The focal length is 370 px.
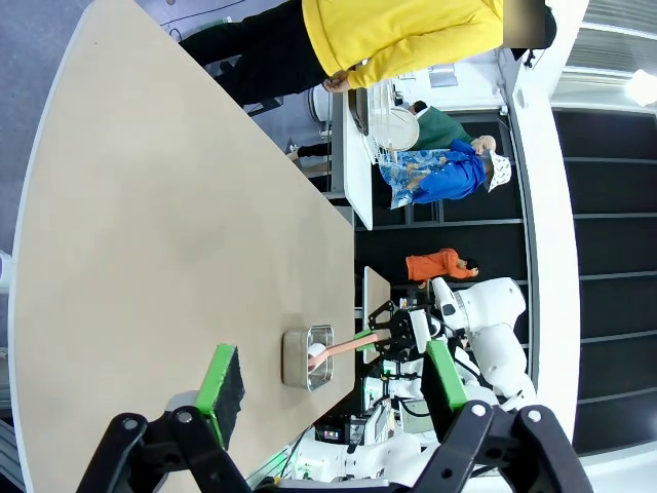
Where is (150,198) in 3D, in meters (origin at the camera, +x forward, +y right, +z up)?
(0.365, -0.188, 0.057)

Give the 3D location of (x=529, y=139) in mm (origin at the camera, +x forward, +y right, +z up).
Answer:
(3208, 1995, 1116)

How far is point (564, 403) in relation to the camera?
9.001 ft

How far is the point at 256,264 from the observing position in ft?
1.99

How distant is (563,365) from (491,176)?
2.15 m

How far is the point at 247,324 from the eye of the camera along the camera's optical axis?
22.36 inches

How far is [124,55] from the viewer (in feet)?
1.01

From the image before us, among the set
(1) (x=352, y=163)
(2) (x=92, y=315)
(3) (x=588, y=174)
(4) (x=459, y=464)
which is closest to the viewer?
(4) (x=459, y=464)

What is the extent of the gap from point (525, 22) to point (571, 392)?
3170 mm

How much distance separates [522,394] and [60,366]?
29.36 inches

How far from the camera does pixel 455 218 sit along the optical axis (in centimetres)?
357.1

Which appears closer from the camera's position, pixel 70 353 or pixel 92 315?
pixel 70 353

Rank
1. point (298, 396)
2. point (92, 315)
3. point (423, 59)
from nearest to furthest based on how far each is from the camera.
point (92, 315) < point (298, 396) < point (423, 59)

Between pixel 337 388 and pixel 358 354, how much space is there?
3.859 ft

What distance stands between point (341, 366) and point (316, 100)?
2.54 metres

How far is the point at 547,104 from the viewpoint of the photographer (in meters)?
3.19

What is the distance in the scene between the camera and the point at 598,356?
9.005 feet

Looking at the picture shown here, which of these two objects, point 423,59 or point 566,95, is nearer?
point 423,59

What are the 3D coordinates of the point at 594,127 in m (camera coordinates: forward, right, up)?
(3.034, 2.789, 1.294)

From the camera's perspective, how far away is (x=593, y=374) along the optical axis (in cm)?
273.2

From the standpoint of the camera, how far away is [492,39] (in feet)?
3.00

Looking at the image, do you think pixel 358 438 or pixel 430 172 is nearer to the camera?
pixel 430 172

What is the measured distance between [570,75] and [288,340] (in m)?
3.93
